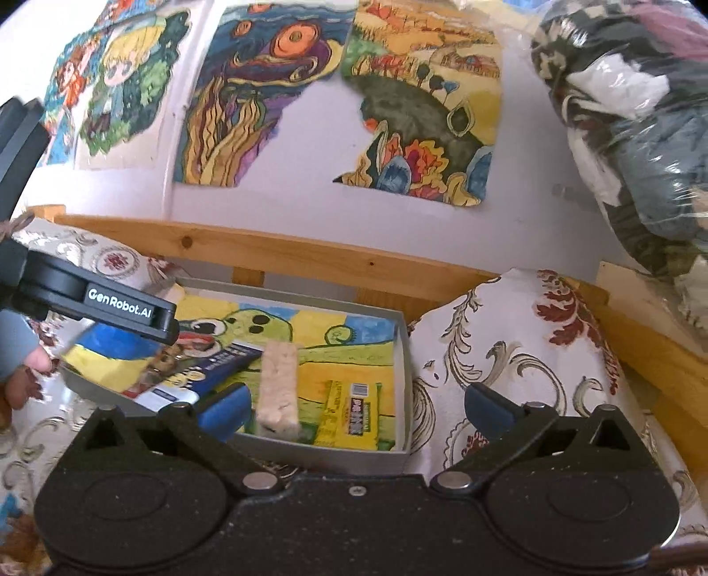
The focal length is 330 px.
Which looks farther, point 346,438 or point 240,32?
point 240,32

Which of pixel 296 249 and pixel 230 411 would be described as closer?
pixel 230 411

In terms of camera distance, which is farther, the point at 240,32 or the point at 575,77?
the point at 240,32

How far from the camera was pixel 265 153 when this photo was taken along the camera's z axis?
0.484 meters

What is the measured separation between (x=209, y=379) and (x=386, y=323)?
0.815 feet

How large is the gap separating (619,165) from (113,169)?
0.825m

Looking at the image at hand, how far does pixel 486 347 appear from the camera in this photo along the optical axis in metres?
0.309

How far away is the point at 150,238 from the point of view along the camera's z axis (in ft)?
1.500

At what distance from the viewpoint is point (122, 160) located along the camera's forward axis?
1.591 feet

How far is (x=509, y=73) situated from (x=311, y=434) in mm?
608

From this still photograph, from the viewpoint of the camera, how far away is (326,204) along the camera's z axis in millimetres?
506

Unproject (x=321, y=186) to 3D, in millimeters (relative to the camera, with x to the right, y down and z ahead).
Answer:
(-58, -187, 498)

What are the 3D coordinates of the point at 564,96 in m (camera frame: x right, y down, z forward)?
(0.250, -0.252, 0.283)

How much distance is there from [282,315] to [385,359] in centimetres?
15.5

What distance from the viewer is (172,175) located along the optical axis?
49.3cm

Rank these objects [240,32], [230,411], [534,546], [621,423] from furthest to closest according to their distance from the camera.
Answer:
[240,32] → [230,411] → [621,423] → [534,546]

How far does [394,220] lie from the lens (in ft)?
1.664

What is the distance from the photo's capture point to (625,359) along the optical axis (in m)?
0.335

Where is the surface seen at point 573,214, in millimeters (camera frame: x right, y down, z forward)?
(380, -160, 480)

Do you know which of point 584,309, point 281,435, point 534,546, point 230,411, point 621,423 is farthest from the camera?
point 584,309

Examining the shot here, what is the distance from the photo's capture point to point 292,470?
0.762ft

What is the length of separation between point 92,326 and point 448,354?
1.330 feet

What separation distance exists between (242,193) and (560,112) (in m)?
0.496
